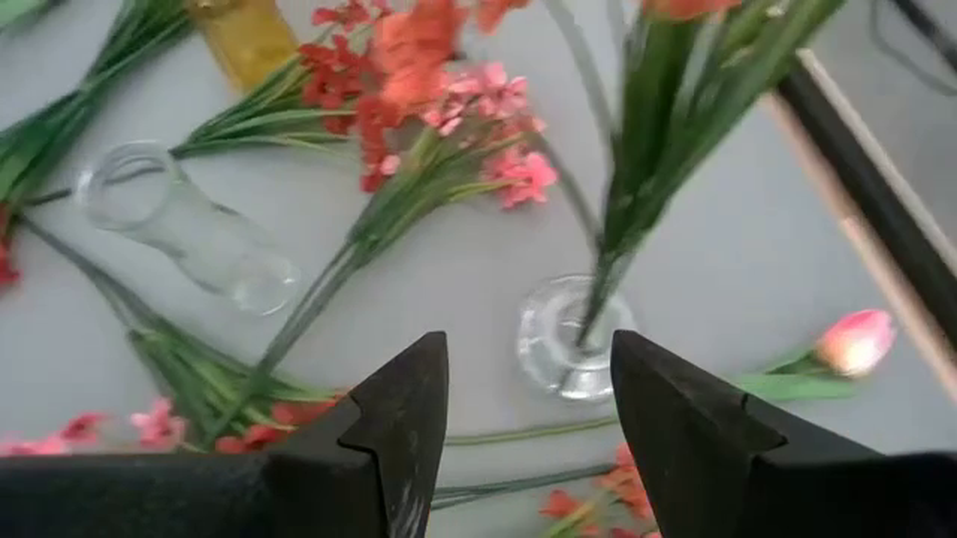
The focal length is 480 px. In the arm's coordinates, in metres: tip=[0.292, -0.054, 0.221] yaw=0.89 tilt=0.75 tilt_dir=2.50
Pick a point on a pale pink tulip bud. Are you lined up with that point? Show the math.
Pale pink tulip bud: pixel (856, 342)
Where the gripper would land if lowered straight down: (512, 428)
Gap right in the picture ≈ 0.219 m
Gap up in the picture ≈ 0.050 m
Picture right, in the arm's axes = (cos(yaw), sin(yaw)) = (cos(0.89), sin(0.89)) = (0.629, 0.777)
Picture up, in the arm's axes = (-sin(yaw), cos(yaw)) = (-0.777, 0.629)
Move = gap right * picture right + gap up * picture up = 0.219 * (0.629, 0.777) + 0.050 * (-0.777, 0.629) = (0.099, 0.202) m
New position = tip + move = (0.292, -0.054) + (0.099, 0.202) = (0.391, 0.148) m
Length of the move = sqrt(0.099^2 + 0.202^2) = 0.225 m
Lined up (within 0.02 m)? 0.225 >= 0.02, so no
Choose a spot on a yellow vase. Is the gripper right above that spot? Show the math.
Yellow vase: pixel (250, 39)
Where the gripper would land if lowered straight down: (512, 428)
Gap right in the picture ≈ -0.191 m
Gap up in the picture ≈ 0.270 m
Picture right, in the arm's axes = (cos(yaw), sin(yaw)) = (cos(0.89), sin(0.89)) = (0.629, 0.777)
Picture up, in the arm's axes = (-sin(yaw), cos(yaw)) = (-0.777, 0.629)
Move = gap right * picture right + gap up * picture up = -0.191 * (0.629, 0.777) + 0.270 * (-0.777, 0.629) = (-0.330, 0.021) m
New position = tip + move = (0.292, -0.054) + (-0.330, 0.021) = (-0.038, -0.033) m
Length of the move = sqrt((-0.330)^2 + 0.021^2) = 0.331 m
Lined up (within 0.02 m)? 0.331 >= 0.02, so no
